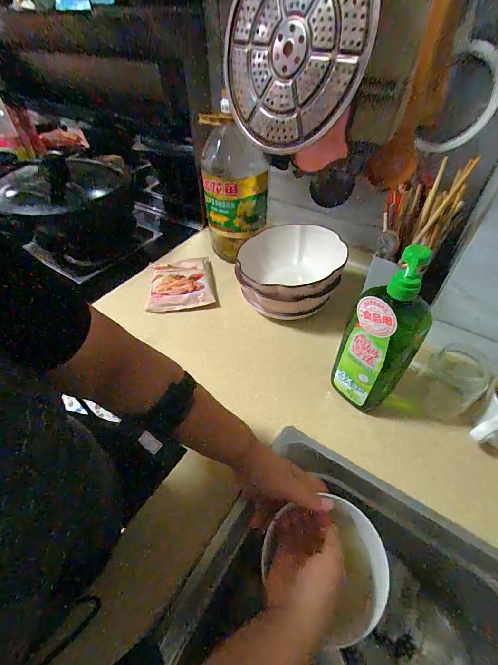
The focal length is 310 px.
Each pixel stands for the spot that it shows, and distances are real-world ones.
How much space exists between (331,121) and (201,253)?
466 mm

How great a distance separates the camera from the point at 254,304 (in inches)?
24.93

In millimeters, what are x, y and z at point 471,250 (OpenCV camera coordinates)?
(318, -117, 444)

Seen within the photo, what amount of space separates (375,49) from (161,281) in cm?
54.0

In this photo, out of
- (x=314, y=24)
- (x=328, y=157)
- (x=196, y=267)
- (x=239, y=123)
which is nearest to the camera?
(x=314, y=24)

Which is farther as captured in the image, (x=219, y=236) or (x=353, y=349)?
(x=219, y=236)

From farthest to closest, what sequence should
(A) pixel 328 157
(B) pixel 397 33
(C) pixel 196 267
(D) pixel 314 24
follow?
(C) pixel 196 267
(A) pixel 328 157
(D) pixel 314 24
(B) pixel 397 33

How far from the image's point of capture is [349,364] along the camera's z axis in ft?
1.57

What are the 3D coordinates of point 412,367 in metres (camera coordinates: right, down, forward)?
(0.294, 0.063, 0.555)

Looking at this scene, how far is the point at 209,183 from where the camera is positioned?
675 millimetres

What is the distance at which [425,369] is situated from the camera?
544 mm

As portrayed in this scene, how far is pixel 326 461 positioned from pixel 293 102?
554 mm

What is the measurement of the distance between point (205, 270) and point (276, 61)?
0.41m

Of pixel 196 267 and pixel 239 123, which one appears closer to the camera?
pixel 239 123

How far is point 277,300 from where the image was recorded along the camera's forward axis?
59.3 centimetres

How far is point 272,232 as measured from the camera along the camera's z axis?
0.67 meters

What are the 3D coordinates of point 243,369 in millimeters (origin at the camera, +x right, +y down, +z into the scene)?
(-11, 77, 642)

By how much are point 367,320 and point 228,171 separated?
1.782 feet

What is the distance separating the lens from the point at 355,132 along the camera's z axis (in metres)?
0.53

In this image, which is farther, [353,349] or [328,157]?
[328,157]

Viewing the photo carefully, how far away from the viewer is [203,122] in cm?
60.9

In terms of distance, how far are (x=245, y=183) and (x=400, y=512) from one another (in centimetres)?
66.3

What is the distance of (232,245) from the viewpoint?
78.9 cm
